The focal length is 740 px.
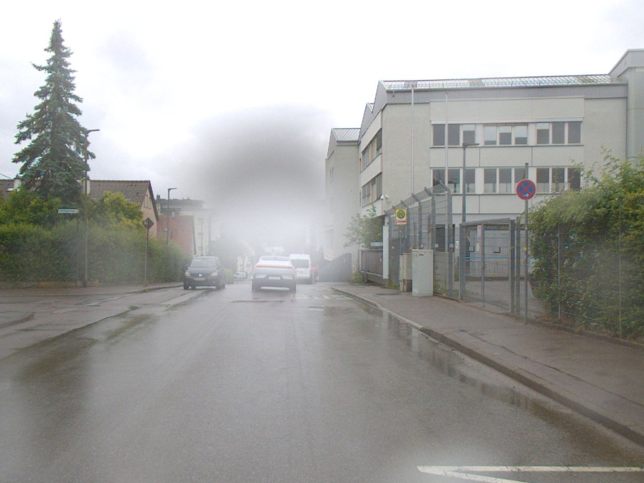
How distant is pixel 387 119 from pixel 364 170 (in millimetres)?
15885

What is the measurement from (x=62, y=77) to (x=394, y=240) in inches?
645

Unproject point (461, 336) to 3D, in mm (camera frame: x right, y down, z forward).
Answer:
(2457, 1587, 12960)

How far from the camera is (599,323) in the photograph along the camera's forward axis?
12.3 meters

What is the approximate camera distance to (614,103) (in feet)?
176

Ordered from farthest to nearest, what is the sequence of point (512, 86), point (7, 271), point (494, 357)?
1. point (512, 86)
2. point (7, 271)
3. point (494, 357)

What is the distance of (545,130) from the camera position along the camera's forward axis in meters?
59.5

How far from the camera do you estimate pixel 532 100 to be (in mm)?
54317

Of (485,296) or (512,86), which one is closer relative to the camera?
(485,296)

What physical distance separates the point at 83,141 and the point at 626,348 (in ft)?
91.2

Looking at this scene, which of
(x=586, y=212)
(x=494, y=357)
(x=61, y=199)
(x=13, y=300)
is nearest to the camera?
(x=494, y=357)

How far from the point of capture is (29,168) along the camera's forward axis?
33.0 metres

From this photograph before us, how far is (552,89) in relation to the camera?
177ft

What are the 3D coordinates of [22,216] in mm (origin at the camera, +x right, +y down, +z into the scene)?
(-12104, -977, 29752)

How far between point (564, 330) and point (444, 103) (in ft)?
144

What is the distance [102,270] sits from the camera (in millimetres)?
31964

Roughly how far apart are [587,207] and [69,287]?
22.8 metres

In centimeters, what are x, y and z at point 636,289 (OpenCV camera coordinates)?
(469, 69, 1100)

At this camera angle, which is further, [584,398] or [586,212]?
[586,212]

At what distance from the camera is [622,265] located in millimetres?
11548

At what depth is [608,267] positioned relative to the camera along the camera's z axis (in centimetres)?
1204

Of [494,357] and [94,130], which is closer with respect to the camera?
[494,357]

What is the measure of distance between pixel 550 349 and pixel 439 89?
1822 inches
